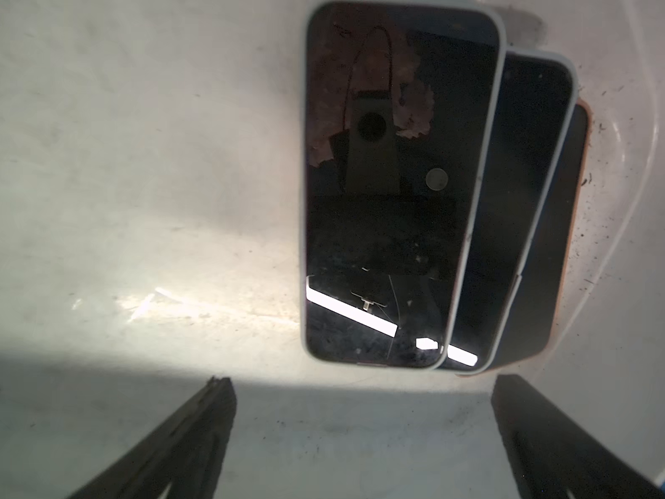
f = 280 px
how much left or right till im lined up with the phone at [403, 65]
Report lengths in millimeters. Format: JSON Count right as positive.
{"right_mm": 15}
According to the camera on the gripper, do we move up or down to point at the phone at [403, 65]? Format: JSON
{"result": "up"}
What's the along-axis gap between the gripper tips and the phone at [403, 65], in millimeters? Format: JSON
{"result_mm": 59}
